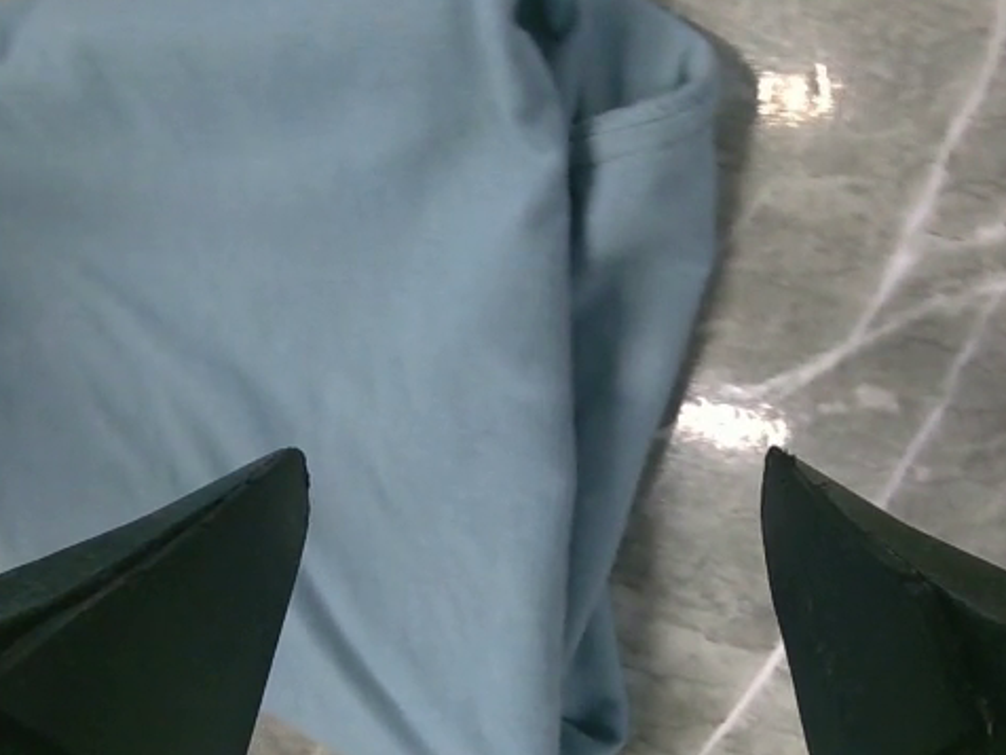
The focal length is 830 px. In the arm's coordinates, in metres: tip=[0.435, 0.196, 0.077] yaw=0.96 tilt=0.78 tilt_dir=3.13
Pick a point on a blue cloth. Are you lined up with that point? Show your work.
Blue cloth: pixel (366, 206)
Spot straight below the gripper: (642, 400)
Error right in the image ~ -0.064 m
Error up in the image ~ 0.043 m
Image right, in the arm's axes = (cos(yaw), sin(yaw)) = (cos(0.96), sin(0.96)) = (0.574, 0.819)
Image up, in the arm's axes = (-sin(yaw), cos(yaw)) = (-0.819, 0.574)
Move = error right * image right + error up * image up = -0.064 * (0.574, 0.819) + 0.043 * (-0.819, 0.574) = (-0.072, -0.028) m
Goal = tip + move = (0.435, 0.196) + (-0.072, -0.028) = (0.363, 0.168) m
Distance to move = sqrt((-0.072)**2 + (-0.028)**2) = 0.077 m
Lined up (within 0.02 m)? 0.077 >= 0.02, so no
